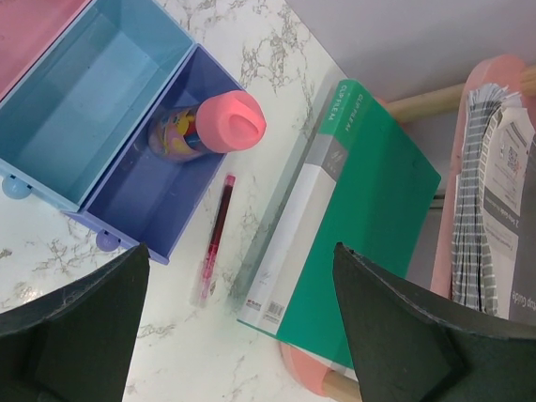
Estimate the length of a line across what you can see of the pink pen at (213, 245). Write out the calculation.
Physical size ~ 14.1 cm
Edge pixels: (200, 305), (230, 174)
Apparent size = sqrt((230 - 200)**2 + (305 - 174)**2) = 134 px
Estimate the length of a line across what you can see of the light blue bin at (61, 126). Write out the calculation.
Physical size ~ 18.0 cm
Edge pixels: (7, 192), (165, 14)
Apparent size = sqrt((165 - 7)**2 + (192 - 14)**2) = 238 px
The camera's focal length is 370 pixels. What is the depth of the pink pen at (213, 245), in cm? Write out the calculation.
Depth = focal length * physical size / apparent size = 370 * 14.1 / 134 = 38.9 cm
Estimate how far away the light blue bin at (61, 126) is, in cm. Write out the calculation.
Depth = focal length * physical size / apparent size = 370 * 18.0 / 238 = 28.0 cm
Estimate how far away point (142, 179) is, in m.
0.343
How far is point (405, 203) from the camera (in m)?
0.511
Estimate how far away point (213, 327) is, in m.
0.388
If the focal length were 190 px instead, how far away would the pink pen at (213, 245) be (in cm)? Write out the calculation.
Depth = focal length * physical size / apparent size = 190 * 14.1 / 134 = 20.0 cm
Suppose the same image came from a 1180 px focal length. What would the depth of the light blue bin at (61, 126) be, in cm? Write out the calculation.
Depth = focal length * physical size / apparent size = 1180 * 18.0 / 238 = 89.2 cm
